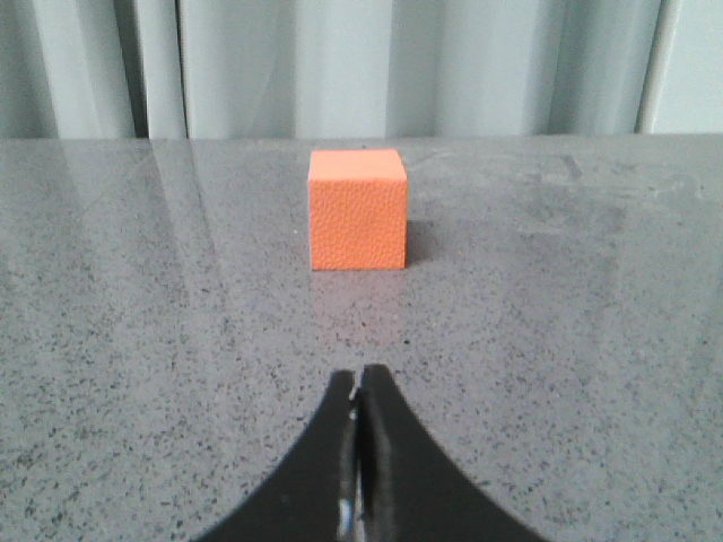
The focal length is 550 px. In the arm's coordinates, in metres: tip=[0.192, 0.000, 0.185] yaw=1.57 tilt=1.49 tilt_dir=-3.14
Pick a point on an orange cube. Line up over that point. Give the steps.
Orange cube: pixel (357, 186)
Spot straight below the gripper: below the image
Offset right in the image ≈ -0.007 m
Offset up in the image ≈ 0.222 m
Image right, in the arm's axes = (cos(yaw), sin(yaw)) = (cos(1.57), sin(1.57)) = (0.001, 1.000)
Image up, in the arm's axes = (-sin(yaw), cos(yaw)) = (-1.000, 0.001)
Move = offset right × image right + offset up × image up = -0.007 × (0.001, 1.000) + 0.222 × (-1.000, 0.001) = (-0.222, -0.007) m
New position = tip + move = (0.192, 0.000) + (-0.222, -0.007) = (-0.030, -0.007) m
Distance to move = √((-0.222)² + (-0.007)²) = 0.222 m
Already lined up (within 0.02 m)? 0.222 ≥ 0.02, so no
